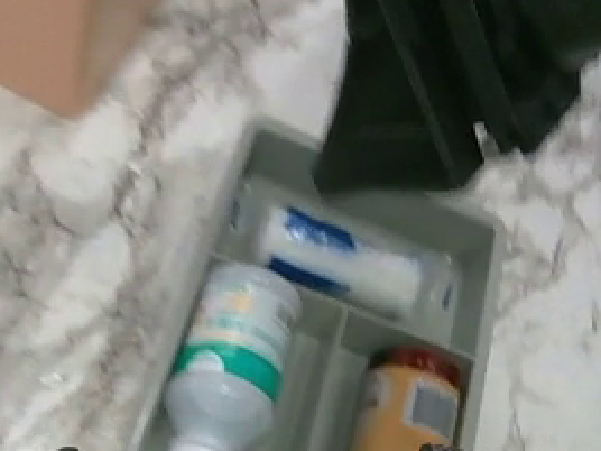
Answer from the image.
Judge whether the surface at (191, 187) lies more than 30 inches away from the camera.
Nope.
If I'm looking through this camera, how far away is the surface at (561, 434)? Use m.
0.439
